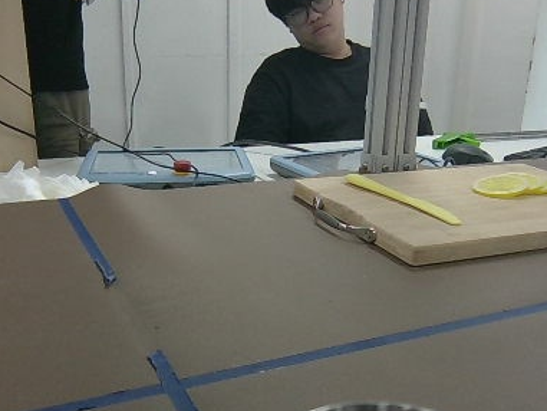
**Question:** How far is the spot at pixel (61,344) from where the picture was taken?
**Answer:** Approximately 403 mm.

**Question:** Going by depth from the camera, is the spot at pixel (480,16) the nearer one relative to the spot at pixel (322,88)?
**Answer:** nope

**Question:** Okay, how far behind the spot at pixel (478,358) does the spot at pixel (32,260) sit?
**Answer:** My estimate is 140 mm.

